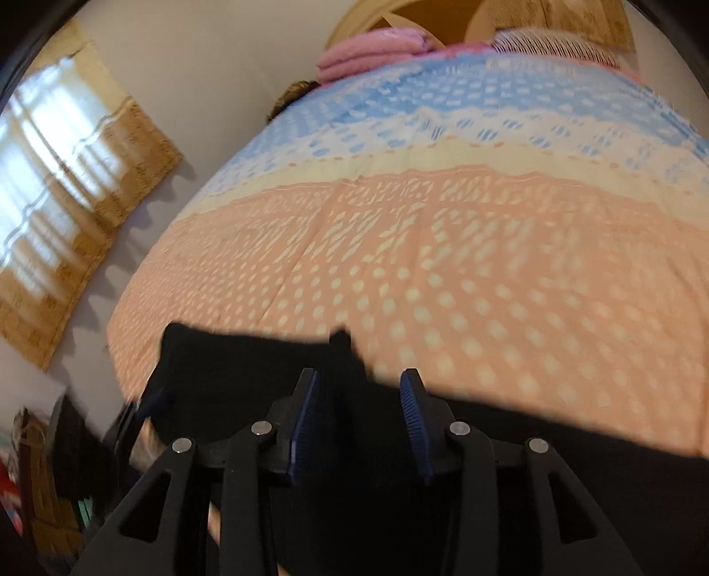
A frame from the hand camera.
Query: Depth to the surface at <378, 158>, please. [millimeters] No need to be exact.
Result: 355mm
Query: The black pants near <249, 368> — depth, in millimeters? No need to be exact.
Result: 214mm
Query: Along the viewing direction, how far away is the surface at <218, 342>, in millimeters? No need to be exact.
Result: 245mm
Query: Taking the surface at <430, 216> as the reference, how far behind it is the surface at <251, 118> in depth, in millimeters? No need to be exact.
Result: 1359mm
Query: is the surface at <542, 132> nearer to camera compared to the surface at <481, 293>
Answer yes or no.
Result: no
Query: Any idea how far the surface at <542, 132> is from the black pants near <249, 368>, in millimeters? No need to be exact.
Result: 459mm
